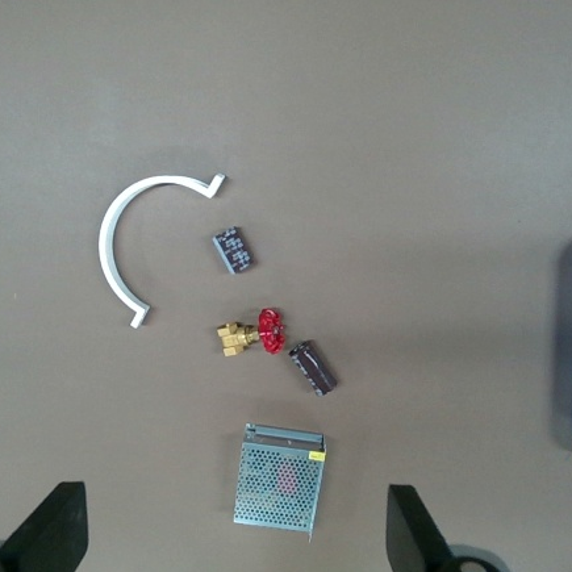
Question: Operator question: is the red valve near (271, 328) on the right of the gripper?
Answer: Yes.

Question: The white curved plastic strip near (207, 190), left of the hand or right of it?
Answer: Left.

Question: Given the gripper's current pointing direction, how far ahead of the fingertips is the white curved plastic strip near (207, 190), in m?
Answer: 0.400m.

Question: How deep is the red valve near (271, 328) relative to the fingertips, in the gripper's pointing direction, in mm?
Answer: 402mm.

